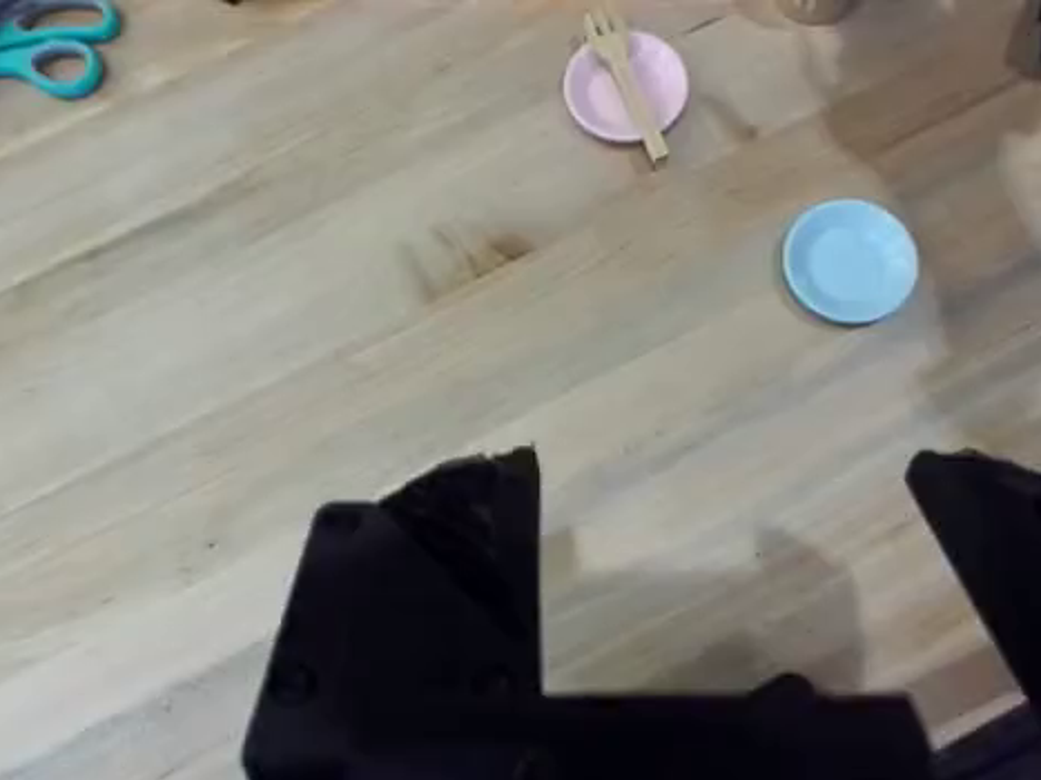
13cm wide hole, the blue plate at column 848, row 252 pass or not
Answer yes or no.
yes
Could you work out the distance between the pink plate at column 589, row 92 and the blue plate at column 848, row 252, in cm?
about 19.3cm
